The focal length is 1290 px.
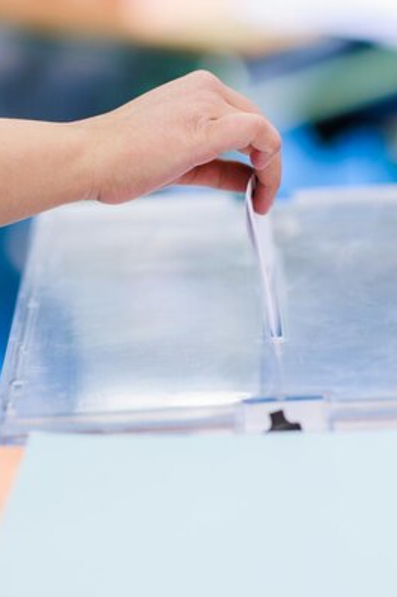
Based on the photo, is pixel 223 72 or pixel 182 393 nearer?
pixel 182 393

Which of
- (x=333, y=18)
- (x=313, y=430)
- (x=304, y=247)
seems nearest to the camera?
(x=313, y=430)

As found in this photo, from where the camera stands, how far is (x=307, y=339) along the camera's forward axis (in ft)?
2.70

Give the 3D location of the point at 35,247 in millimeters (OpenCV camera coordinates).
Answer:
(-127, -40, 1004)

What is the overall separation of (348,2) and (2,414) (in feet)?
7.91

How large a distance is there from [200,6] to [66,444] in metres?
2.41

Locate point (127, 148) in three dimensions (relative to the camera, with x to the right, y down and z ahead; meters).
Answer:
(-0.05, -0.10, 0.82)

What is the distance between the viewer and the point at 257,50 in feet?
10.00

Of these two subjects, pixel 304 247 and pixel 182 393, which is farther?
pixel 304 247

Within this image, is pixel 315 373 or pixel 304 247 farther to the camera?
pixel 304 247

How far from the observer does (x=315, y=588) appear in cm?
61

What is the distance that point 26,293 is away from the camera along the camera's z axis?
915mm

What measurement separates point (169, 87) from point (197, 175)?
0.37 feet

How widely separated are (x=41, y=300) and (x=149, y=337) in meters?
0.11

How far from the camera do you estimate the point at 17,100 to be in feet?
10.6

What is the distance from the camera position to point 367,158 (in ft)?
11.6

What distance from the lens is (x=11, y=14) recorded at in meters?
3.20

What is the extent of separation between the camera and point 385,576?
620 mm

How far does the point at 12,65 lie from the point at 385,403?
8.76ft

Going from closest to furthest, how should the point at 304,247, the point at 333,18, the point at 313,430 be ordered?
1. the point at 313,430
2. the point at 304,247
3. the point at 333,18

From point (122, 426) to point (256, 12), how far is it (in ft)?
7.80

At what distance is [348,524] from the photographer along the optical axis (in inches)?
25.7

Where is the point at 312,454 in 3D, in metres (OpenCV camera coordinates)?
(0.06, 0.09, 0.71)
